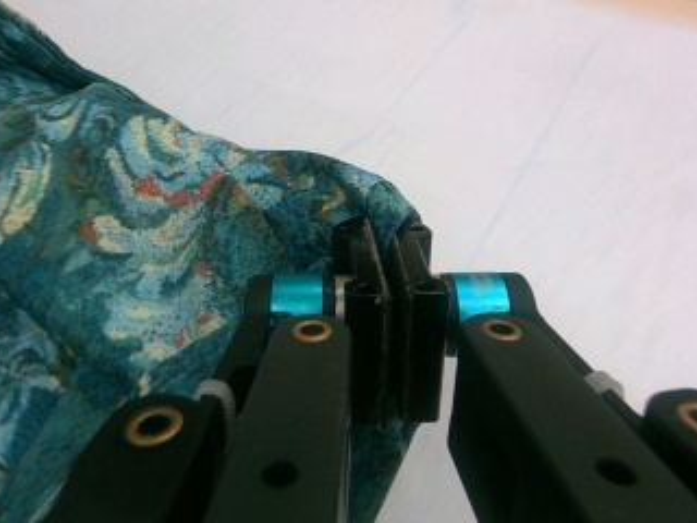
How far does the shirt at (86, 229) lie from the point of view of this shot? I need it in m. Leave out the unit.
0.155
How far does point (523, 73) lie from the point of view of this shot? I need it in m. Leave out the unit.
0.251
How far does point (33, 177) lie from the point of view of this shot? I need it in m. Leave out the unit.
0.161
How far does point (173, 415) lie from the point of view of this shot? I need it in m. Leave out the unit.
0.058
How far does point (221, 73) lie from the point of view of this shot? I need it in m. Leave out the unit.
0.265
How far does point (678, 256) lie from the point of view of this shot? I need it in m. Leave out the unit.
0.182
